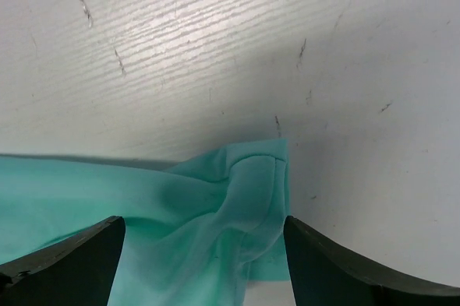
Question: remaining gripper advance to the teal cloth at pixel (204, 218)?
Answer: 3.0 cm or so.

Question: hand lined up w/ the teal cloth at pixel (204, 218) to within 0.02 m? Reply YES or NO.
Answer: NO.

